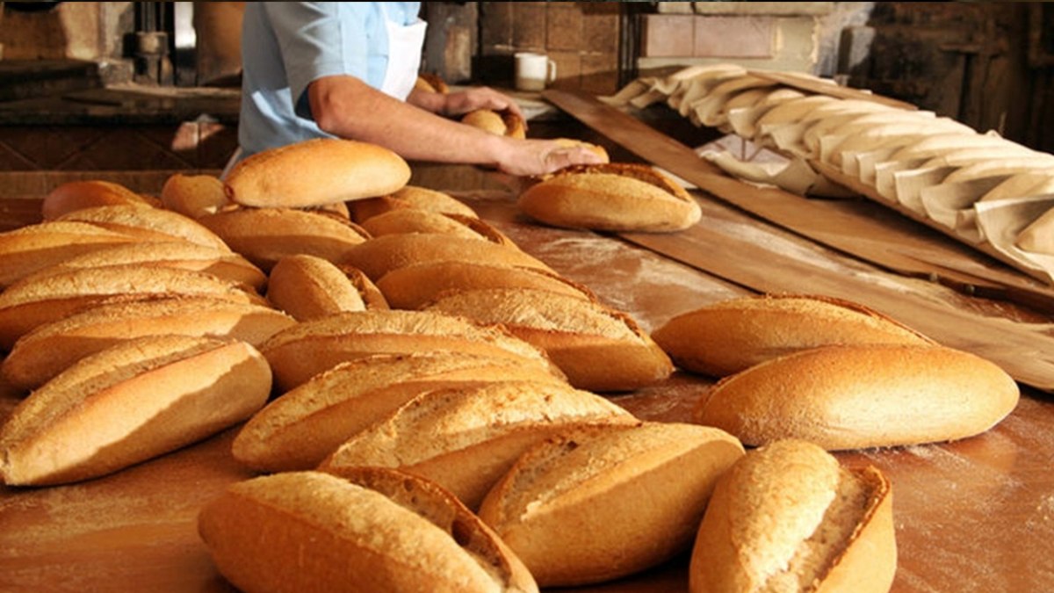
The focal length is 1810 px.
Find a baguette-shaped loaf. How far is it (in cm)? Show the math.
Position in the image: (358, 402)
Edge pixels: (232, 446), (538, 367)
Apparent size = √((538 − 232)² + (446 − 367)²) = 316 px
Actual size ≈ 25.0 cm
Depth = focal length × actual size / apparent size = 1810 × 25.0 / 316 = 143.2 cm
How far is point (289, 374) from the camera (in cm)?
156.6
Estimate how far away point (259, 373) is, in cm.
153.2
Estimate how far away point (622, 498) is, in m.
1.273
